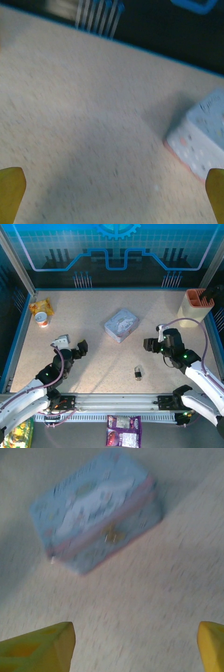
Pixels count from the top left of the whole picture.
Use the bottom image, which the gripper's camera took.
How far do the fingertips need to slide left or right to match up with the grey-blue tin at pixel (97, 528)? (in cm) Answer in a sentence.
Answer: The lateral move that lines the hand up with the grey-blue tin at pixel (97, 528) is 4.8 centimetres to the left.
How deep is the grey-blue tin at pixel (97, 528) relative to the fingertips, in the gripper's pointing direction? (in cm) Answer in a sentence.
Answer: The forward distance from the fingertips along the tool axis to the grey-blue tin at pixel (97, 528) is 16.4 centimetres.
